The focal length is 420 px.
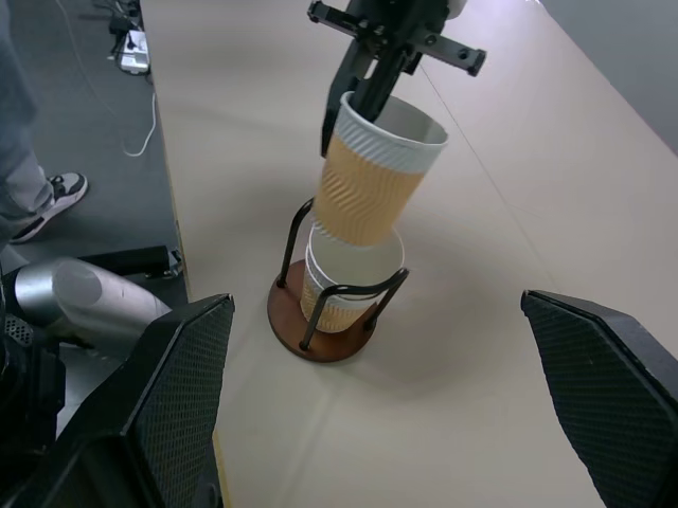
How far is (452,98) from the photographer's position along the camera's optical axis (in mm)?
630

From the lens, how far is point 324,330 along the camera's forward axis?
36.8cm

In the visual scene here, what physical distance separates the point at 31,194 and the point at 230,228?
833 mm

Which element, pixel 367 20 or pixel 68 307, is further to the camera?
pixel 68 307

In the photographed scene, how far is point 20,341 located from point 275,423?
0.896 feet

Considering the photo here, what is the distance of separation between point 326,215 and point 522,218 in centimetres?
36.0

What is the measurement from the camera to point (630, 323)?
0.250ft

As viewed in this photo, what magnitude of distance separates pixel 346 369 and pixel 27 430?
0.950 ft

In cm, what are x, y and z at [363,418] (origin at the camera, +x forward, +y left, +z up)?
(35.5, -2.6, -14.0)

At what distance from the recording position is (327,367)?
0.37 m

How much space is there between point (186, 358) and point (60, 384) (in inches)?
17.68

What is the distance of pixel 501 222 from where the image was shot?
0.52 metres

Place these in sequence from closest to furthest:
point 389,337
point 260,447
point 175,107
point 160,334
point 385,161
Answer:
point 160,334
point 385,161
point 260,447
point 389,337
point 175,107

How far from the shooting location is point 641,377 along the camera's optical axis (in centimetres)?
6.6

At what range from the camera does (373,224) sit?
264 millimetres

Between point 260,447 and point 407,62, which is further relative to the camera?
point 260,447

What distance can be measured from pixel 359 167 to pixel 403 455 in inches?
9.77

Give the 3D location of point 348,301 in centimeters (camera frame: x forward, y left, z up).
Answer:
(29.6, -1.0, -3.3)

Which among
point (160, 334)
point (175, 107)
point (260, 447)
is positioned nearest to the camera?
point (160, 334)

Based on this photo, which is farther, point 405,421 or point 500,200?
point 500,200

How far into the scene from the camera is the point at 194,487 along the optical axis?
7.6cm

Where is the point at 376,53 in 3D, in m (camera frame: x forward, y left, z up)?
(0.246, -0.026, 0.119)

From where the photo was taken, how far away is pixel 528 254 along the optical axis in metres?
0.50
